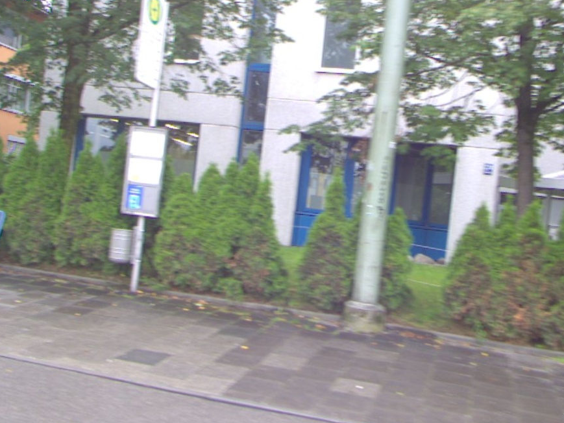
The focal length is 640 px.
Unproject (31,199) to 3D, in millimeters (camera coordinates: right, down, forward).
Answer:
(-3202, -144, 8406)

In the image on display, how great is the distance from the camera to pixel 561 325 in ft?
21.4

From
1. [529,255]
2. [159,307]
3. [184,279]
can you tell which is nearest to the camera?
[529,255]

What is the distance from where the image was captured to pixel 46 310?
22.0ft

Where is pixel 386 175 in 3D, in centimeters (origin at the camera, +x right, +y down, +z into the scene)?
(115, -38, 697)

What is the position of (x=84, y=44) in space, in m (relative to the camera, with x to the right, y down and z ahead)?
(-3.10, -2.53, 10.38)

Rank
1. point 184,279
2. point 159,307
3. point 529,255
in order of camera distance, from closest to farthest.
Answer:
point 529,255 → point 159,307 → point 184,279

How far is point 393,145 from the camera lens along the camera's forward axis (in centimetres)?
701

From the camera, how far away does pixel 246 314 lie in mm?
7207

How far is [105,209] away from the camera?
813 cm

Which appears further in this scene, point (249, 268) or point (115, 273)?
point (115, 273)

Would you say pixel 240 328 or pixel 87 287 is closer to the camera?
pixel 240 328

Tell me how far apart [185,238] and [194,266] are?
1.13 feet

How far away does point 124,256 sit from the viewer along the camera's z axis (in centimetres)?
788

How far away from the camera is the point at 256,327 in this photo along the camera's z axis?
7049 mm

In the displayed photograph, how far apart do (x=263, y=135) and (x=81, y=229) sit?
11940 mm

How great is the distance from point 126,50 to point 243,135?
352 inches

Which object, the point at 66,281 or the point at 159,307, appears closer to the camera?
the point at 159,307

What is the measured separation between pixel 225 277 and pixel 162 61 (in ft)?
8.85

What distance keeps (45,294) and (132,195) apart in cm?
151

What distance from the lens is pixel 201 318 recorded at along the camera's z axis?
6951 mm

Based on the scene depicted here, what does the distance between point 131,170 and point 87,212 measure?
0.78 m

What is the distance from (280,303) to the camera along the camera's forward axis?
25.0ft
